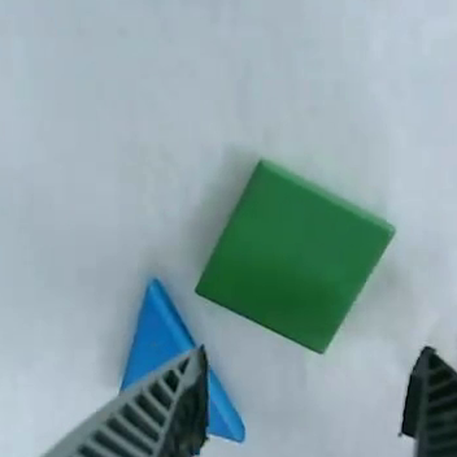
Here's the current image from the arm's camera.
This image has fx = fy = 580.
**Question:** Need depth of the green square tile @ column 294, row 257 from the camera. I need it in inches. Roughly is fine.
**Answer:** 5 in

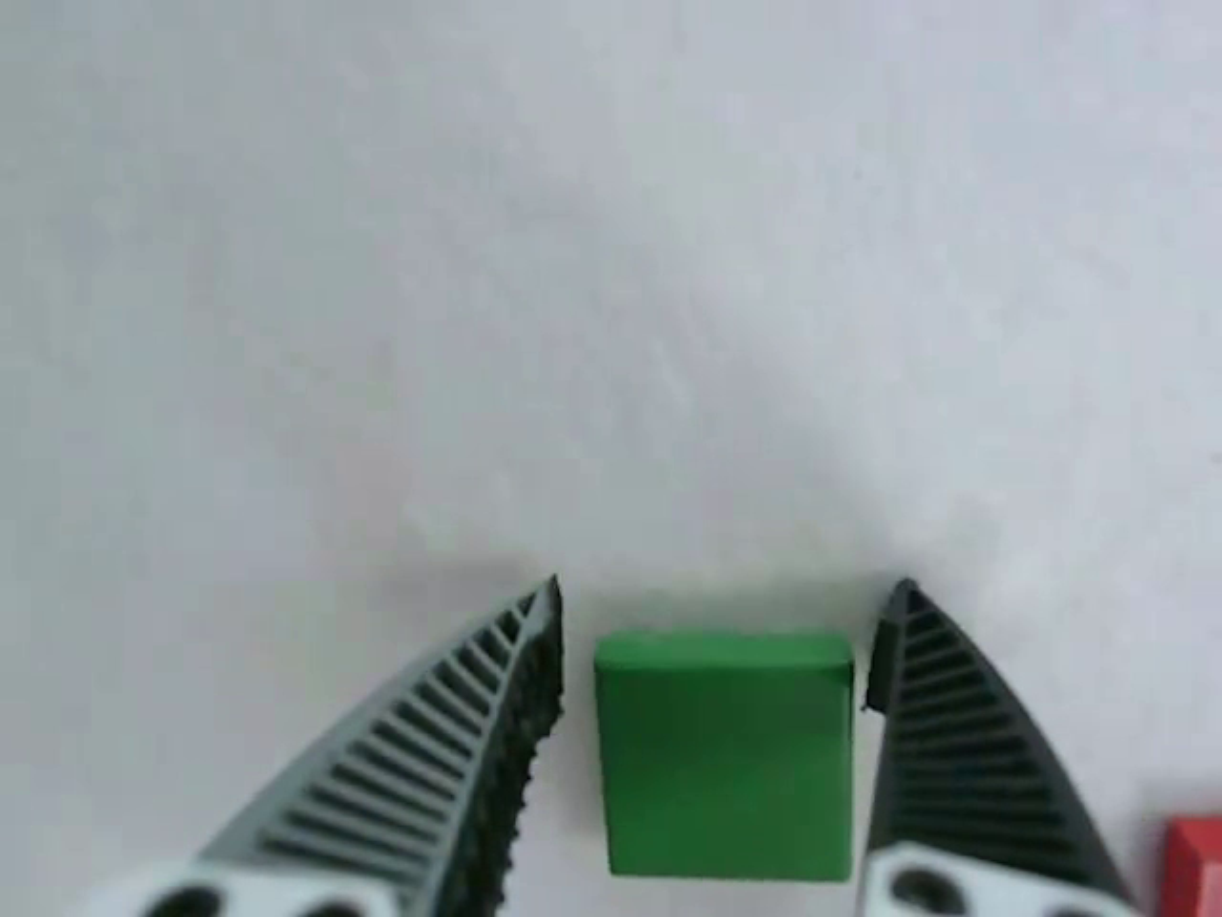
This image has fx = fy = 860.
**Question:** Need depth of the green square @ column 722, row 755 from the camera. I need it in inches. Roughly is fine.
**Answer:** 5 in

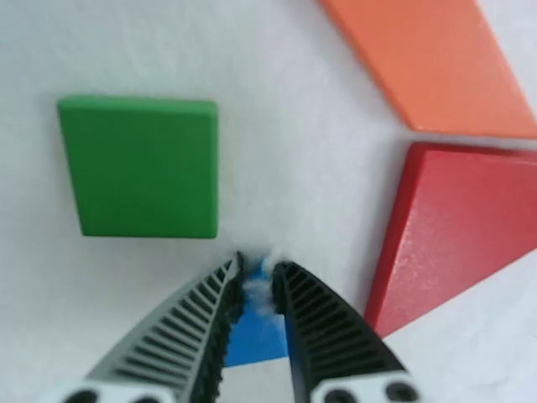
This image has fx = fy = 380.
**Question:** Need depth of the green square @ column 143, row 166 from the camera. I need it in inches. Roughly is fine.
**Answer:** 4 in

